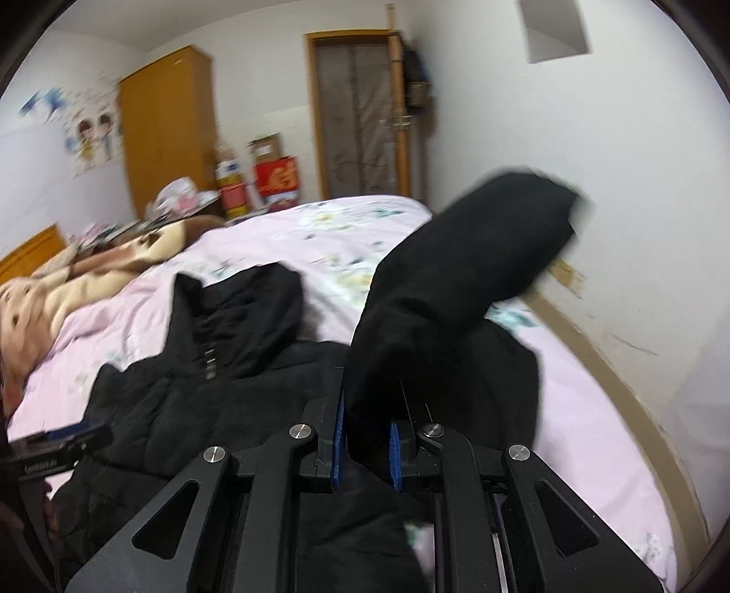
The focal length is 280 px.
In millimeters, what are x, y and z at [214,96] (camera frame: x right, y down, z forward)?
(-1368, -1928, 1767)

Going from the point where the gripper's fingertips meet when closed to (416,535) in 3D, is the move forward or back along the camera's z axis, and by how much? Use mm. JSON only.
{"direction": "forward", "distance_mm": 51}

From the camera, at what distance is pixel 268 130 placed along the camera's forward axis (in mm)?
2100

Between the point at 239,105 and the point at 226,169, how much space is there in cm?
66.0

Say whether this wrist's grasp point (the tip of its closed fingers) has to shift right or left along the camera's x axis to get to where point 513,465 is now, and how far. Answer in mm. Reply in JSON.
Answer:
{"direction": "right", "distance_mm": 38}

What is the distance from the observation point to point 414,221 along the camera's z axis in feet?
2.60

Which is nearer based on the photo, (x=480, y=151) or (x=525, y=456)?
(x=525, y=456)

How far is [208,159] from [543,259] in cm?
252.4

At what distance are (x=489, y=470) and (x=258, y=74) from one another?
2.94 metres

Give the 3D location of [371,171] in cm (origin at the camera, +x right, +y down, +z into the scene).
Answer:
(8.9, -141.2, 271.4)

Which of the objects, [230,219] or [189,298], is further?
[230,219]

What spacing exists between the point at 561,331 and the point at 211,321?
4.063 feet

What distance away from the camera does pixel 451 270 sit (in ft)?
0.28

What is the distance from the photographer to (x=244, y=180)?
7.352 ft

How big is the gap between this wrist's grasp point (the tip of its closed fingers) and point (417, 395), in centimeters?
4.3

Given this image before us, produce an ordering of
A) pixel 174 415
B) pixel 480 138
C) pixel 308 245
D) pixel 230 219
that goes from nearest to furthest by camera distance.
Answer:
pixel 174 415 < pixel 308 245 < pixel 480 138 < pixel 230 219

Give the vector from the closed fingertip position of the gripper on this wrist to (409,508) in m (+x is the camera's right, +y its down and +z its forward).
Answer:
(0.040, 0.142, 0.070)

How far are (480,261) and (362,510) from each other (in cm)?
22.5

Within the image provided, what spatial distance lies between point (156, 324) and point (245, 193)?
81.35 inches

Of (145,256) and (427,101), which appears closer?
(145,256)

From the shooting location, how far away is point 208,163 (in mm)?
1854

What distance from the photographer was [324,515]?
19.3 cm

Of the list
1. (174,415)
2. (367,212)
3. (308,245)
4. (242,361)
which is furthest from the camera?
(367,212)

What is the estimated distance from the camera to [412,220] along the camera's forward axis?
0.80 metres

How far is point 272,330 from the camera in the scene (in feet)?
1.25

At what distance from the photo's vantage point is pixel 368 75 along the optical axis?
2106mm

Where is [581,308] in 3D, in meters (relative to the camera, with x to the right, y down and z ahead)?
(0.848, 0.008, 0.849)
